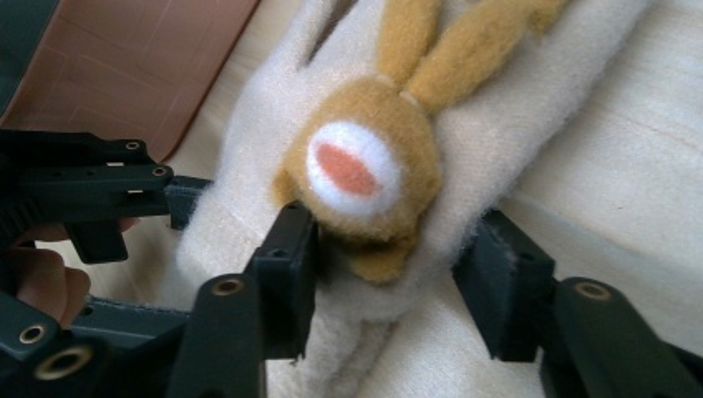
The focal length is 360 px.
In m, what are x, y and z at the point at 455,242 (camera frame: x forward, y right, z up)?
(0.084, 0.024, -0.010)

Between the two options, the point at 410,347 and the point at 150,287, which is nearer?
the point at 410,347

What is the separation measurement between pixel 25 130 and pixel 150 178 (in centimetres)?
6.4

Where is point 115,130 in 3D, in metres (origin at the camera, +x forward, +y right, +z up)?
(0.180, -0.119, 0.035)

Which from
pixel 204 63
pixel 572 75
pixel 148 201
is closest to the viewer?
pixel 572 75

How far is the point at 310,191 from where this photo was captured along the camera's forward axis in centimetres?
8.3

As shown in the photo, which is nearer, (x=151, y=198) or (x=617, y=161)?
(x=617, y=161)

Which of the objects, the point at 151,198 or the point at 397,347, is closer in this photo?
the point at 397,347

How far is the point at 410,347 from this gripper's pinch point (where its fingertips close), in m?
0.04

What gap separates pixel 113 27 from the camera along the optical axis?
0.16 metres

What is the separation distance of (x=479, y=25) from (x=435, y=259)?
55mm

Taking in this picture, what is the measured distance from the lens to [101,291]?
232 mm

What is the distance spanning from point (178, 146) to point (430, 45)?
6.87 inches

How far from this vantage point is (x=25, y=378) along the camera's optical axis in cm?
4.8

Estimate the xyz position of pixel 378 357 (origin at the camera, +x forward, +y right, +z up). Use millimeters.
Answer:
(118, 9, -52)

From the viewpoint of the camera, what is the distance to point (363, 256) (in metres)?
0.08

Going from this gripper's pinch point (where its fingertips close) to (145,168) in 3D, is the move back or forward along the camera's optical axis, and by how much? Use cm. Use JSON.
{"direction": "forward", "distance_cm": 2.6}

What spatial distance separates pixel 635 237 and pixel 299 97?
9.8cm

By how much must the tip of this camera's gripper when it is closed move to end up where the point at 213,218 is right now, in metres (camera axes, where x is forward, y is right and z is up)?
(0.003, -0.053, 0.000)

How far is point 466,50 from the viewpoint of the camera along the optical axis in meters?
0.08

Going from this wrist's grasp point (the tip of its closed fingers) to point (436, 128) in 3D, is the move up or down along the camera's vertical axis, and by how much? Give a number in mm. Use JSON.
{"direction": "up", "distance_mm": 24}

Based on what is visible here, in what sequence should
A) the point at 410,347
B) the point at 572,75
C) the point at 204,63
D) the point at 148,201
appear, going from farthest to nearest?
the point at 204,63, the point at 148,201, the point at 410,347, the point at 572,75

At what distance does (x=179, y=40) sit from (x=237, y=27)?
0.03 meters

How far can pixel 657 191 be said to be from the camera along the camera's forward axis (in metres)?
0.09

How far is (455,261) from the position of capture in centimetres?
8.8

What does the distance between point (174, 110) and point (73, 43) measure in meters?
0.05

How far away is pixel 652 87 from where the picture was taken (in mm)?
93
